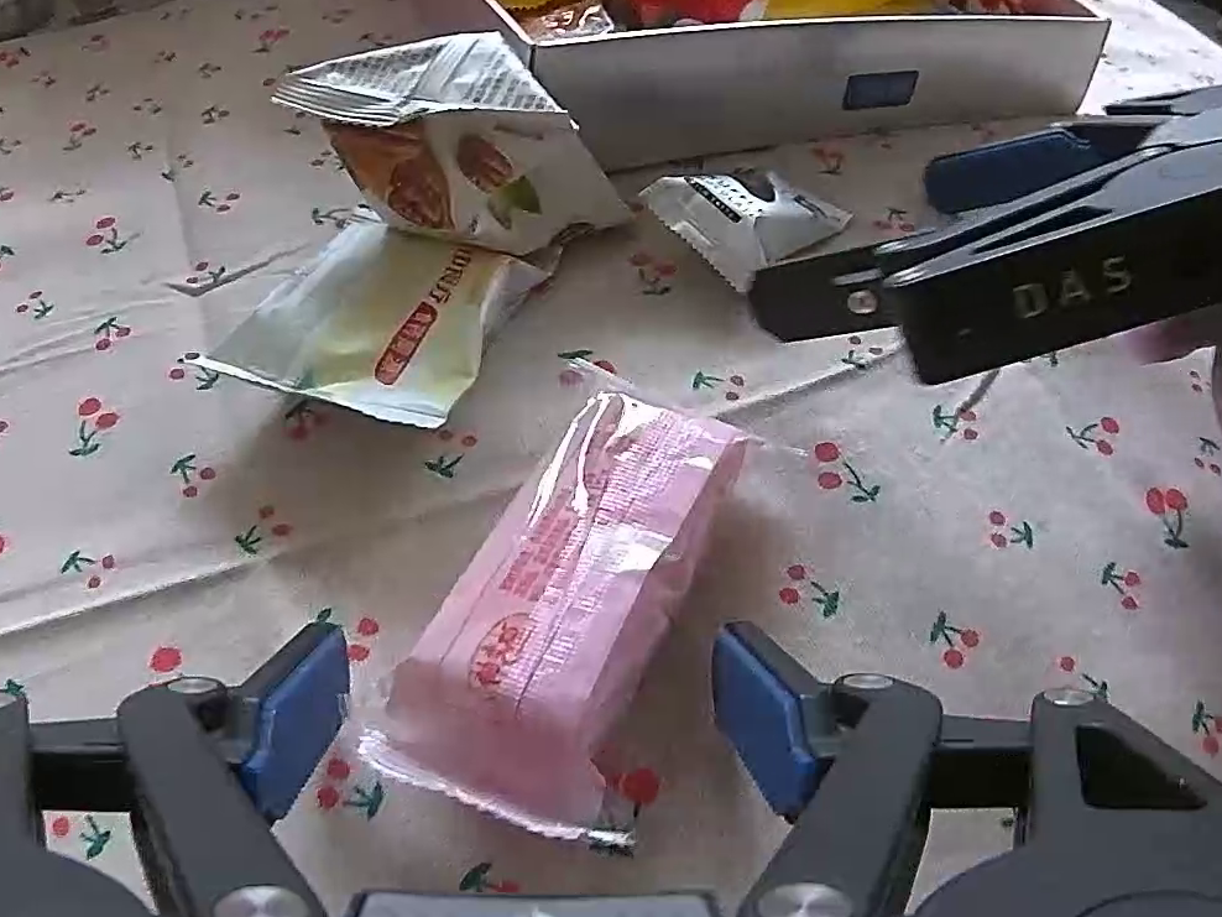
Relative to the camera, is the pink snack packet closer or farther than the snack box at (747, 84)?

closer

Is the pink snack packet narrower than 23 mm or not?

no

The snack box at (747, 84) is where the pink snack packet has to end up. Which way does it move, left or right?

right

